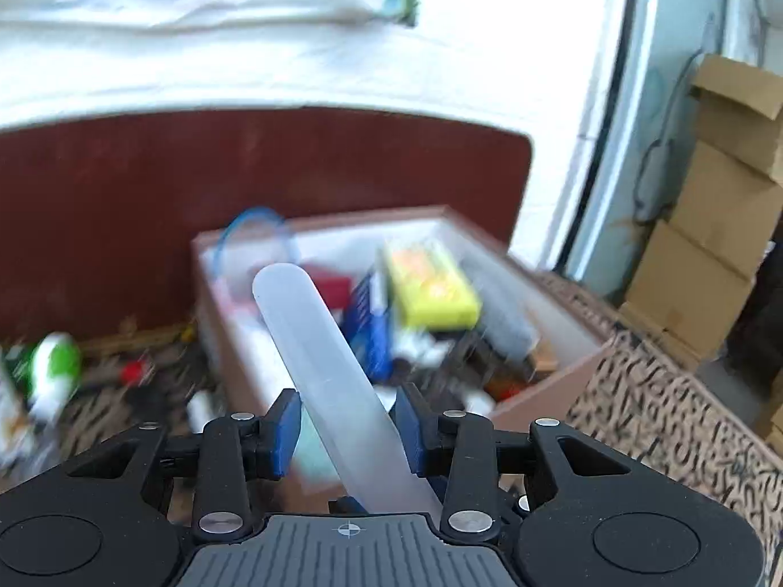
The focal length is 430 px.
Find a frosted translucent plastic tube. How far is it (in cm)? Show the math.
Location: (323, 366)
Opposite edges: (312, 419), (371, 386)
Apparent span = sqrt((371 - 312)**2 + (419 - 386)**2) = 68 px
Real span ~ 2.4 cm
Depth = focal length * real span / apparent span = 430 * 2.4 / 68 = 15.2 cm
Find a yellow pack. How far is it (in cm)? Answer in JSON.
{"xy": [428, 284], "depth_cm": 36.7}
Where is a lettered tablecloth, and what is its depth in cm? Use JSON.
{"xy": [670, 423], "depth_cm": 39.9}
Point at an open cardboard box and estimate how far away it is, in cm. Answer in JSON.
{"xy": [545, 400], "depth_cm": 29.2}
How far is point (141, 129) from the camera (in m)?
0.305
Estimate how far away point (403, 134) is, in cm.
43.1
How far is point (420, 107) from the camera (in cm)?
46.6
